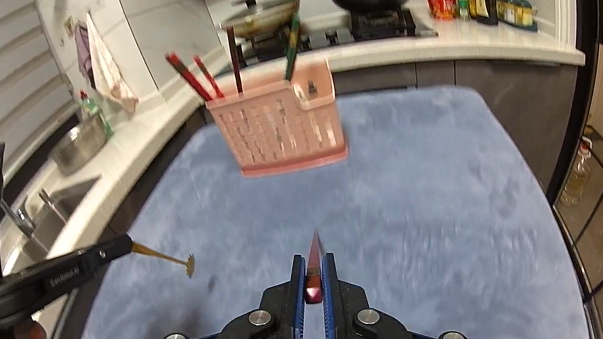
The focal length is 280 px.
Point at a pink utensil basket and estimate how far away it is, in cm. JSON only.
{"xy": [277, 129], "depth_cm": 39.4}
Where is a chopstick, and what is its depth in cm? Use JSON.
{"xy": [173, 59], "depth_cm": 32.1}
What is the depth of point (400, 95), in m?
0.538
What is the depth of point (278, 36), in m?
0.919
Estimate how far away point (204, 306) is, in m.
0.298
